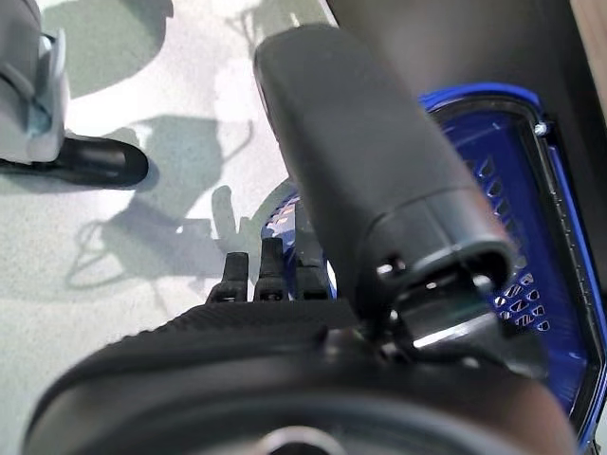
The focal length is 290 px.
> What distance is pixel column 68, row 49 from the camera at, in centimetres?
38.4cm
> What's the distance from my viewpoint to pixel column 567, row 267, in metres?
0.331m
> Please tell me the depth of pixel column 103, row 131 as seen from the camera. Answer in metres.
0.402m
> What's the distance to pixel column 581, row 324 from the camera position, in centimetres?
34.8cm
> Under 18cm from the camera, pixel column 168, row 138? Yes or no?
no
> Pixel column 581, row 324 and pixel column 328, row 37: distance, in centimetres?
46.7cm
